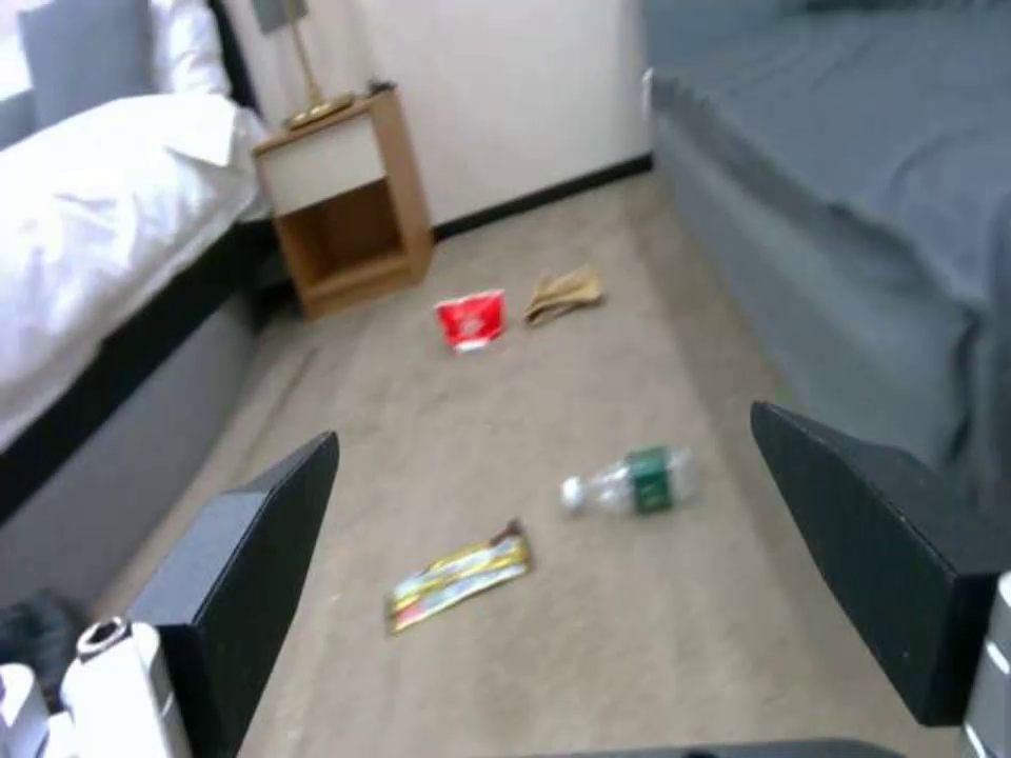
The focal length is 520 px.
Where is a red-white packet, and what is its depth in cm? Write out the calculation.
Location: (472, 319)
Opposite edges: (444, 329), (504, 315)
Apparent span = sqrt((504 - 444)^2 + (329 - 315)^2) = 62 px
Real span ≈ 14.8 cm
Distance from the camera = focal length * real span / apparent span = 520 * 14.8 / 62 = 124.1 cm
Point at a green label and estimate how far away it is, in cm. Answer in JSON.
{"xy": [648, 464], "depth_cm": 69.5}
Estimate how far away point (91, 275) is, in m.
0.957
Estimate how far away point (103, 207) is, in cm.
103.7
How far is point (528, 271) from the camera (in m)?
1.478
